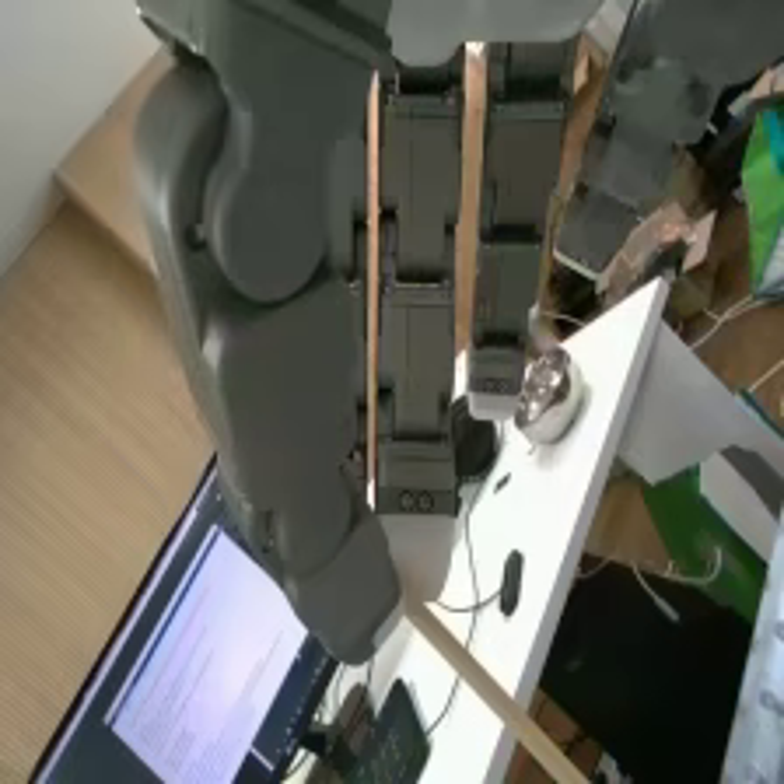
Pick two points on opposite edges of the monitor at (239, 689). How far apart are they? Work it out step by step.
Actual size ~ 32.2 cm
Opposite edges: (123, 623), (305, 728)
Size in the image = sqrt((305 - 123)**2 + (728 - 623)**2) = 210 px
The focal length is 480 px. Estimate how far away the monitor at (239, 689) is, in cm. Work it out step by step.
Distance from the camera = focal length * actual size / size in the image = 480 * 32.2 / 210 = 73.6 cm
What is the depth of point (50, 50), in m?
1.837
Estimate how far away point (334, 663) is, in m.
0.777
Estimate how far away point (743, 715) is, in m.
0.218
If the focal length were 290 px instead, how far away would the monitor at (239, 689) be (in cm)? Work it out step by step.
Distance from the camera = focal length * actual size / size in the image = 290 * 32.2 / 210 = 44.5 cm
